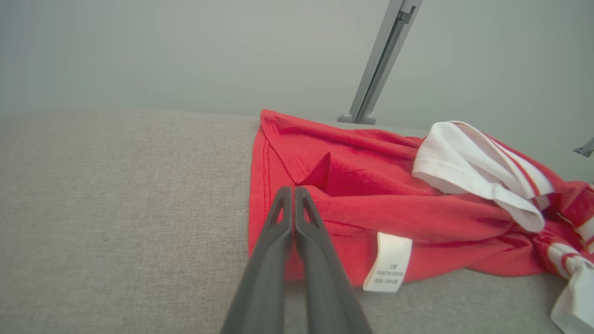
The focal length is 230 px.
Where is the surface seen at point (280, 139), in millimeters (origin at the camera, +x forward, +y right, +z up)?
(254, -18, 45)

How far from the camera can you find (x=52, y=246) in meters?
0.136

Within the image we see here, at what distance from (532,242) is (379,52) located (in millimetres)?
487

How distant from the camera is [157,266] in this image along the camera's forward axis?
0.452ft

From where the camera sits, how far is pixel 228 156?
0.736 ft

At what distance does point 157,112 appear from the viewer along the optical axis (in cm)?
27.5

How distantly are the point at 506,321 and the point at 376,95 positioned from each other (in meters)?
0.559

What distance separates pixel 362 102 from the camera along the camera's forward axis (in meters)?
0.610

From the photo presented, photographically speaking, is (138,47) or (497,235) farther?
(138,47)

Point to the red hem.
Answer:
[328, 215]

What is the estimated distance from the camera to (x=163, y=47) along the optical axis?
449 mm

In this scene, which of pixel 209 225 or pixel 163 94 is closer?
pixel 209 225

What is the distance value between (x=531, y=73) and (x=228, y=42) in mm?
797

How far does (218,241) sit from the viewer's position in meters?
0.156

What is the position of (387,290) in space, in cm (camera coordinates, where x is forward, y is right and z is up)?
(12.1, 4.9, -5.9)

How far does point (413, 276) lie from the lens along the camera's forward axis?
145mm

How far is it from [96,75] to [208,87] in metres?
0.229

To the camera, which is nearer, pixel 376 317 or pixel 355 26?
pixel 376 317
